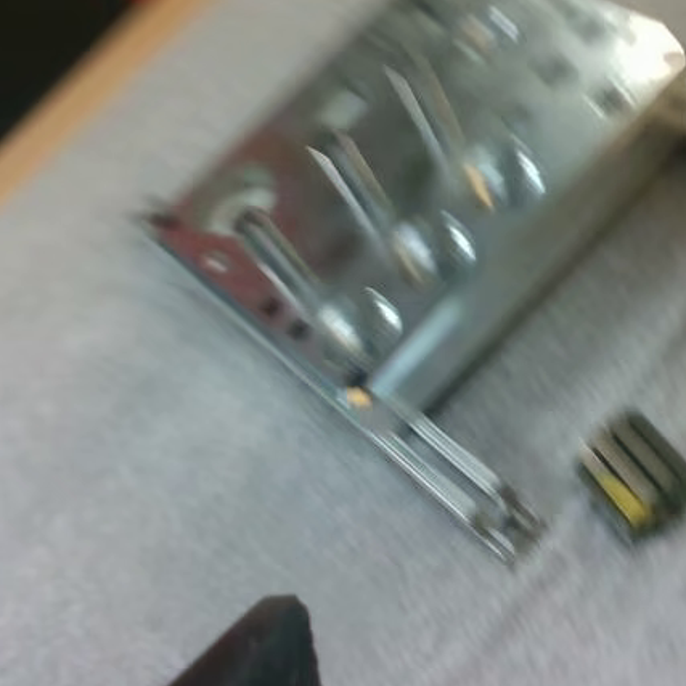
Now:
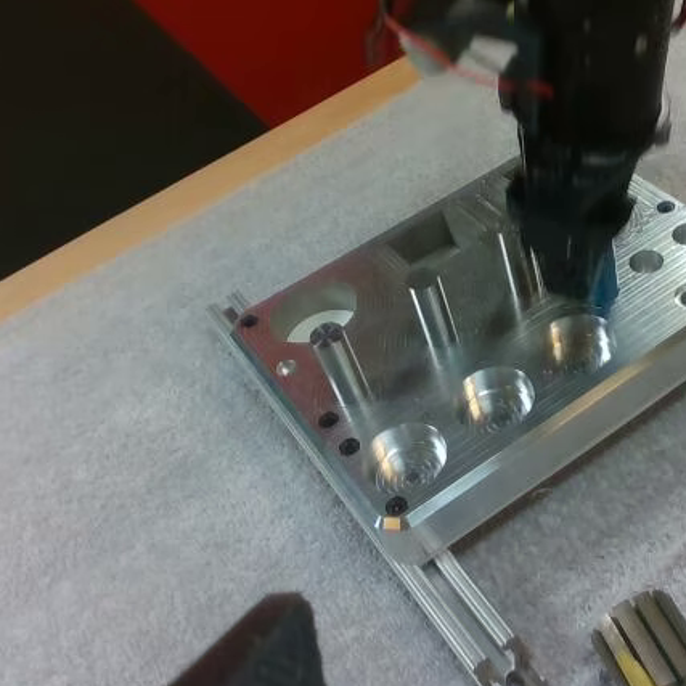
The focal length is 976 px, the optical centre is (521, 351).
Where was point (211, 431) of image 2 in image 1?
[162, 341]
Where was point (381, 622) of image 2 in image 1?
[372, 493]
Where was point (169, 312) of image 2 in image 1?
[89, 227]
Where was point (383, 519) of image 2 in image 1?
[350, 395]
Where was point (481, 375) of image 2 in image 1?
[414, 230]
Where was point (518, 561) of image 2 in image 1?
[492, 410]
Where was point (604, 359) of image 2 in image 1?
[537, 190]
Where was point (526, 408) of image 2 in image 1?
[469, 257]
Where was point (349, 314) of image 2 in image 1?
[266, 193]
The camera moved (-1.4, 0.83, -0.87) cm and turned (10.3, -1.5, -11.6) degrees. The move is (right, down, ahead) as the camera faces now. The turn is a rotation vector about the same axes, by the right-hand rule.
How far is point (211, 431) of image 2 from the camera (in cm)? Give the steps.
Same point in image 1: (162, 341)
Lens distortion: small
With the camera's turn undone = (162, 341) rotated by (-10.3, 1.5, 11.6) degrees = (180, 446)
Parallax in x = 180 - 211 = -31 px
Pixels from centre = 180 - 521 = -341 px
Depth = (focal length · move right - pixels from centre · move ahead) / parallax = (976 · (-1.4) - (-341) · (-0.87)) / (-31) = (-1366.4 - 296.67) / (-31) = -1663.07 / (-31) = 53.6 cm
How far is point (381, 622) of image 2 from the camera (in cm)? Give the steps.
Same point in image 1: (372, 493)
Lens distortion: small
With the camera's turn undone = (372, 493) rotated by (-10.3, 1.5, 11.6) degrees = (348, 645)
Parallax in x = 348 - 381 = -33 px
Pixels from centre = 348 - 521 = -173 px
Depth = (focal length · move right - pixels from centre · move ahead) / parallax = (976 · (-1.4) - (-173) · (-0.87)) / (-33) = (-1366.4 - 150.51) / (-33) = -1516.91 / (-33) = 46.0 cm
